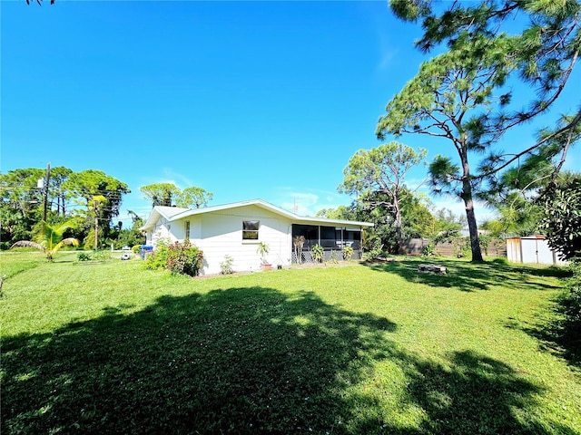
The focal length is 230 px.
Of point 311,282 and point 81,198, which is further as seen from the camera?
point 81,198

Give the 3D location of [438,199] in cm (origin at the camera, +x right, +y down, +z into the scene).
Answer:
(476, -57, 748)

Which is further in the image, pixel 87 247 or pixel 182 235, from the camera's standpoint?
pixel 87 247

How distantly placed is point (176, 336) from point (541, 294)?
9068mm

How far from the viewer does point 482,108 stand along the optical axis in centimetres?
567

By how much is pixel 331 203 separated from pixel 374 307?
30.4 meters

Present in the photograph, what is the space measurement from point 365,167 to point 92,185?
34.6 m

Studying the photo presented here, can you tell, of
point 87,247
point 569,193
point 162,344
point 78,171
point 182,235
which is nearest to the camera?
point 162,344

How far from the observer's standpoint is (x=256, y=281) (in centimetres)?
847

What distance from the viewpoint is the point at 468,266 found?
39.0 feet

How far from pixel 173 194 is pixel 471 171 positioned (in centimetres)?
4191

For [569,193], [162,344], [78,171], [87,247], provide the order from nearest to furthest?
[162,344]
[569,193]
[87,247]
[78,171]

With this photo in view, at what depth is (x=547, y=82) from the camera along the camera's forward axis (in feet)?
14.2

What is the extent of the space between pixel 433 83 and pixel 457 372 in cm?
1252

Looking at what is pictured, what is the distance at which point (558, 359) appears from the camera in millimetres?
3131

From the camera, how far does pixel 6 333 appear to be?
3.75 meters

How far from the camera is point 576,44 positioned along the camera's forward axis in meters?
3.72

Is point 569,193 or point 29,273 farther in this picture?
point 29,273

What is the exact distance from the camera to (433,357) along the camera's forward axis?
314 cm

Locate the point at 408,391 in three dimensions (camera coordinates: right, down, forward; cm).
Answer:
(124, 183, 244)

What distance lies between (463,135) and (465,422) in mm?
5589

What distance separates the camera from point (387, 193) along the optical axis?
23.6 metres

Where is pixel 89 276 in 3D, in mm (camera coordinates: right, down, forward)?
(-7519, 2224, 8711)
